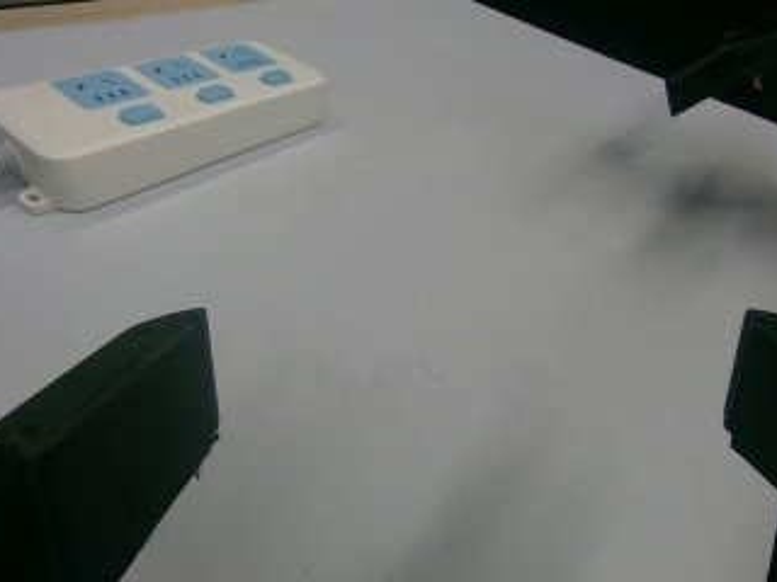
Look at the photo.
Seen from the camera, the power strip lies at a depth of 23.8 cm.
The physical length of the power strip comes to roughly 15.9 cm.
